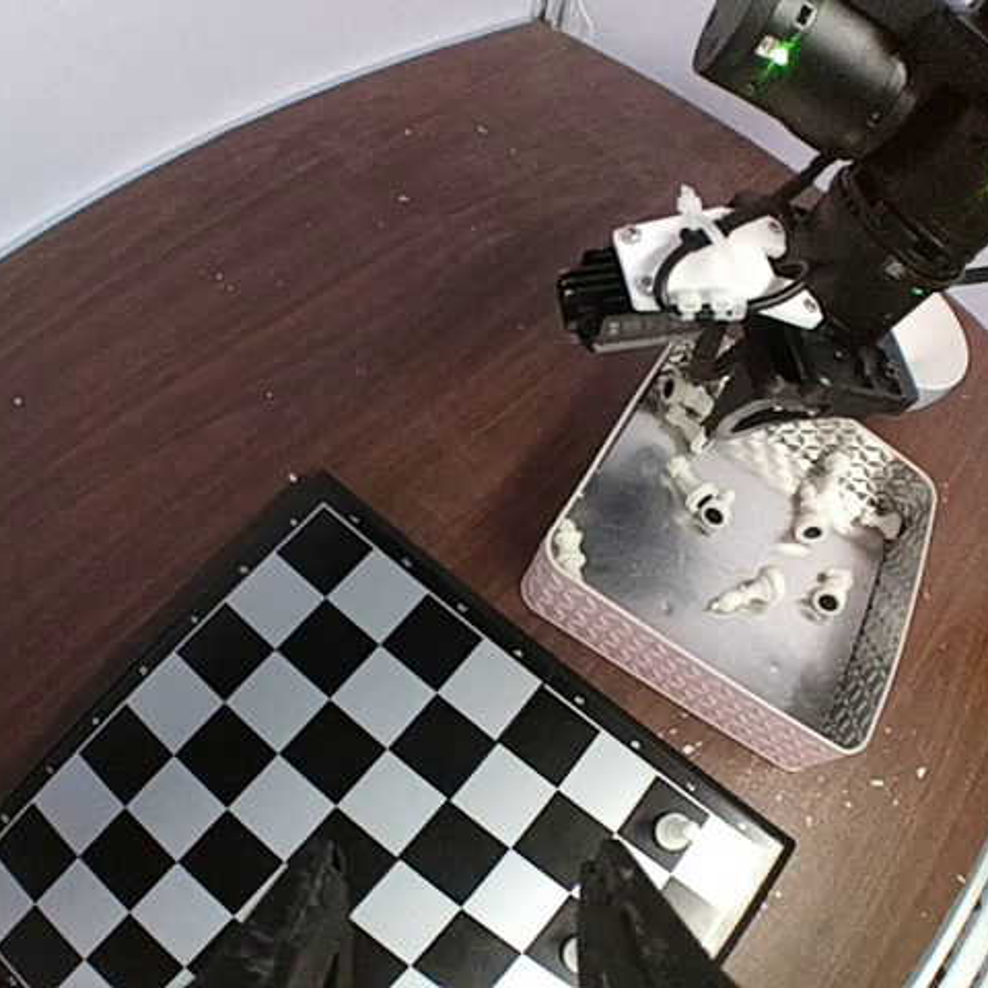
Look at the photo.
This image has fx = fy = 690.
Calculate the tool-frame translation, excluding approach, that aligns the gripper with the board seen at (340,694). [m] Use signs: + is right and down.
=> [-0.05, 0.10]
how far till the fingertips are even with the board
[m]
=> 0.16
